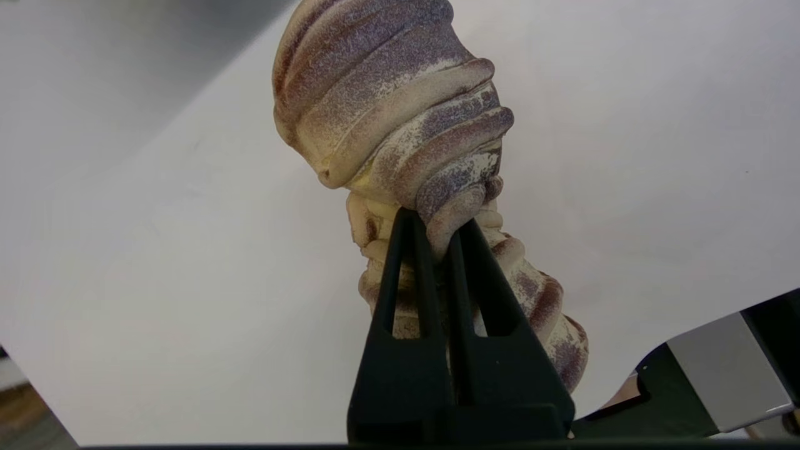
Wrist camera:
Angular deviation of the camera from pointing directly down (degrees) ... 19
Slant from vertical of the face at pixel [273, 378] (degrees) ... 90
